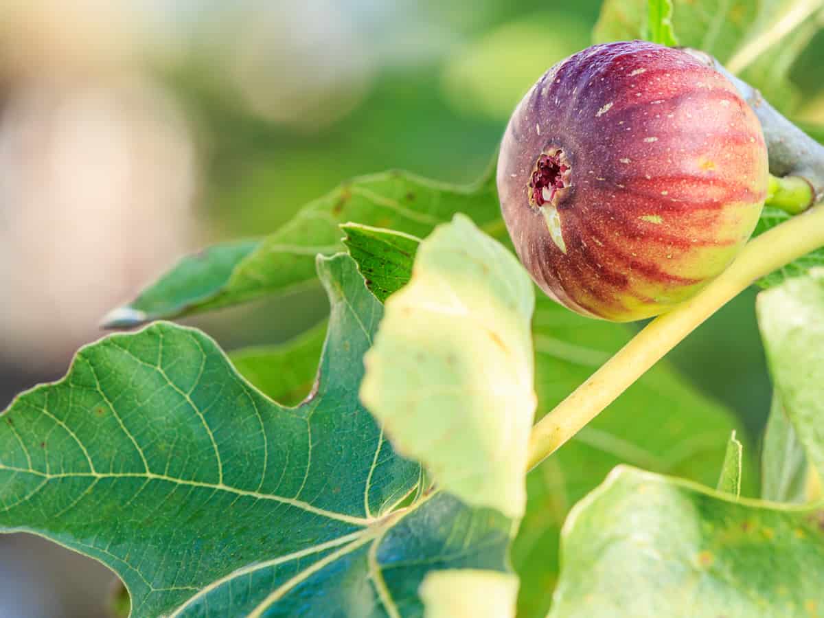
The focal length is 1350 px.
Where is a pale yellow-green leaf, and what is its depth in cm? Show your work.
Position in the image: (460, 366)
Endpoints: (452, 220), (467, 502)
Span in the image = √((467 - 452)² + (502 - 220)²) = 282 px
True span ≈ 4.0 cm
Distance from the camera = focal length × true span / span in the image = 1350 × 4.0 / 282 = 19.1 cm
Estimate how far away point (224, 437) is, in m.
0.257
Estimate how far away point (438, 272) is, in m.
0.195
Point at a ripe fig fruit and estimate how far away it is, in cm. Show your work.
Position in the image: (630, 180)
Endpoints: (568, 305), (689, 56)
Span in the image = √((689 - 568)² + (305 - 56)²) = 277 px
True span ≈ 4.7 cm
Distance from the camera = focal length × true span / span in the image = 1350 × 4.7 / 277 = 22.9 cm
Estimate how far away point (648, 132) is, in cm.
22.2
